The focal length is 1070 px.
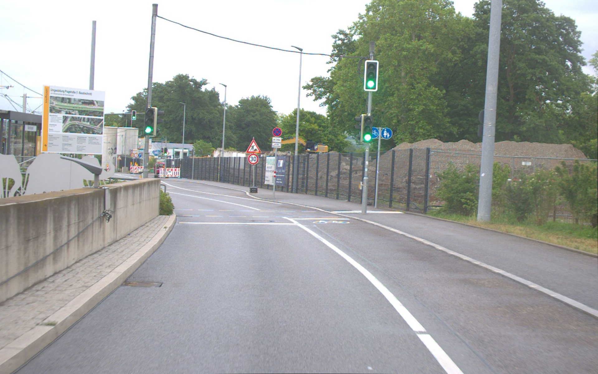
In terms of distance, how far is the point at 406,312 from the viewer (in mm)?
11237

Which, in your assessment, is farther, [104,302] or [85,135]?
[85,135]

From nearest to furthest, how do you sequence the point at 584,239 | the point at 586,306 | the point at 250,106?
1. the point at 586,306
2. the point at 584,239
3. the point at 250,106

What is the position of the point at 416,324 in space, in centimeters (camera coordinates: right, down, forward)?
(118, 138, 1053)

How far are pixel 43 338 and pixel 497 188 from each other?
21314mm

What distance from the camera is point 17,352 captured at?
313 inches

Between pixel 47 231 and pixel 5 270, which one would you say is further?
pixel 47 231

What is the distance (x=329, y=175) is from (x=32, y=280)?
4169 cm

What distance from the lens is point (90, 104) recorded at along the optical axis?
49870 mm

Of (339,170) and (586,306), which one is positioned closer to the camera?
(586,306)

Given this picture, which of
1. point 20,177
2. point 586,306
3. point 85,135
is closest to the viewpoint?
point 586,306

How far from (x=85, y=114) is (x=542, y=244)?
107ft

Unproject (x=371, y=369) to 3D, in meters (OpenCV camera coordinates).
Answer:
(0.57, 1.42, 8.21)

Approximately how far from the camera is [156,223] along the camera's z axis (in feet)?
81.2

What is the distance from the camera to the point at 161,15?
33704 mm

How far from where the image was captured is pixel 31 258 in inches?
433

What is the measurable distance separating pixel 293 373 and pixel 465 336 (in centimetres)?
239

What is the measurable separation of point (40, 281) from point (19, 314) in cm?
195

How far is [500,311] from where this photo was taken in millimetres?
11436

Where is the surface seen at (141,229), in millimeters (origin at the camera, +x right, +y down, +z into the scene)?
(-3128, 929, 21524)

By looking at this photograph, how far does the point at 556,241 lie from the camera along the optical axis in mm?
21406

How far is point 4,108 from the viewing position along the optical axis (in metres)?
46.4

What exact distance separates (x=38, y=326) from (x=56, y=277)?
3.30 meters
